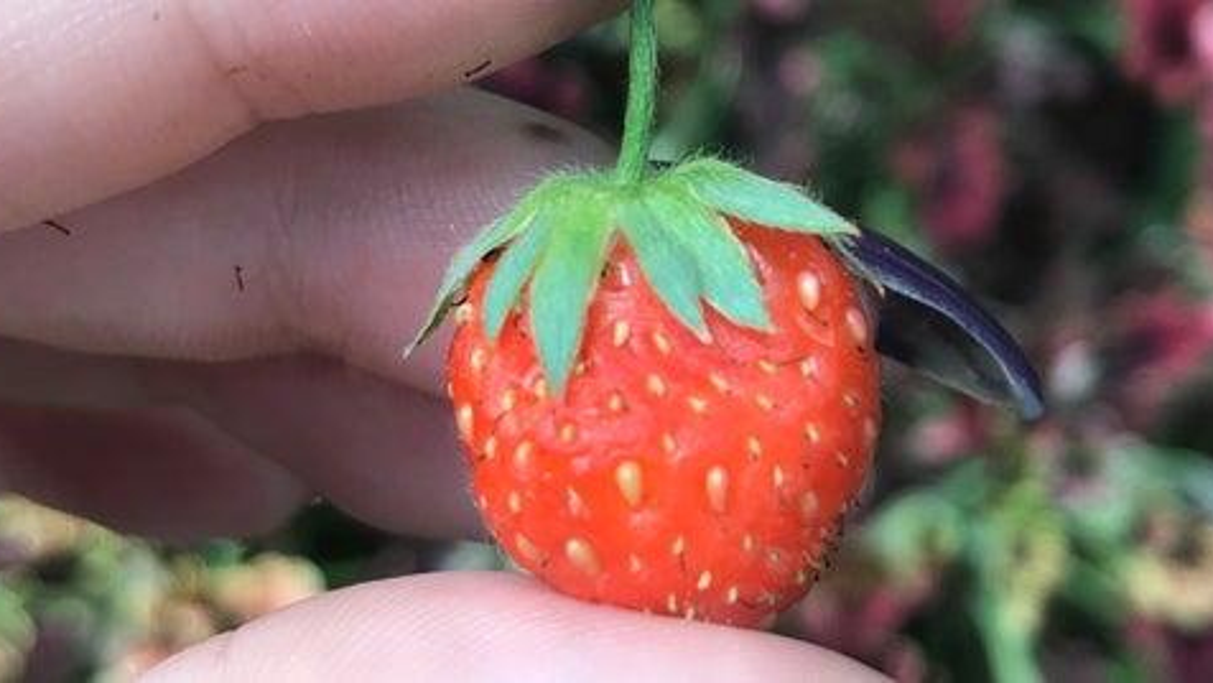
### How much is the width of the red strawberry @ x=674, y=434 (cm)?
2.0 centimeters

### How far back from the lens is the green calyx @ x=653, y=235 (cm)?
14.8 centimeters

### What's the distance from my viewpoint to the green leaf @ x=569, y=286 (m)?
0.147 meters

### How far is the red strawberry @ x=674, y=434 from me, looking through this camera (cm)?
15.0 centimeters

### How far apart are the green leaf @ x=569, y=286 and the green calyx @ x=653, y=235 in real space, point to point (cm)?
0.5 centimeters

